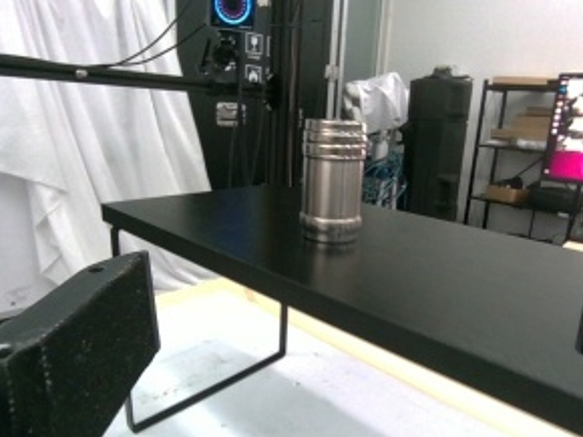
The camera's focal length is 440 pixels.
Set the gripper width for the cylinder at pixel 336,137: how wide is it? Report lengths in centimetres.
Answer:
3.8 centimetres.
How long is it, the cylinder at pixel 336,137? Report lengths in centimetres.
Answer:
7.7 centimetres.
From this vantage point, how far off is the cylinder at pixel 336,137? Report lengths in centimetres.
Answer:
27.2 centimetres.
